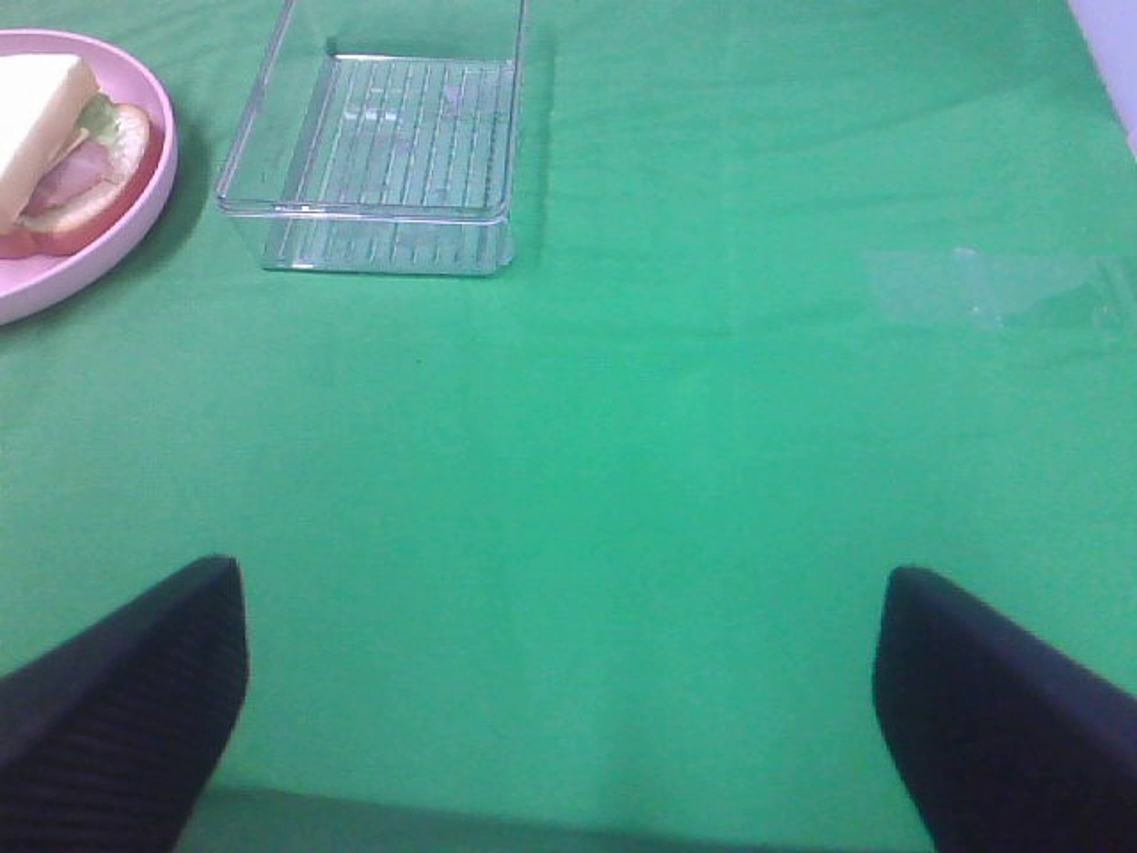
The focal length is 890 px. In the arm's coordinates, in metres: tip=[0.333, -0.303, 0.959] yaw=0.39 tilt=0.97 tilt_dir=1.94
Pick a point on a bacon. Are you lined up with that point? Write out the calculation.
Bacon: pixel (84, 167)
Spot straight below the gripper: (536, 851)
Offset right in the image ≈ -0.222 m
Offset up in the image ≈ 0.296 m
Image right, in the arm's axes = (cos(yaw), sin(yaw)) = (cos(0.39), sin(0.39)) = (0.925, 0.380)
Image up, in the arm's axes = (-sin(yaw), cos(yaw)) = (-0.380, 0.925)
Move = offset right × image right + offset up × image up = -0.222 × (0.925, 0.380) + 0.296 × (-0.380, 0.925) = (-0.318, 0.189) m
Goal = tip + move = (0.333, -0.303) + (-0.318, 0.189) = (0.015, -0.114) m
Length of the move = √((-0.318)² + 0.189²) = 0.370 m
Lined up (within 0.02 m)? 0.370 ≥ 0.02, so no
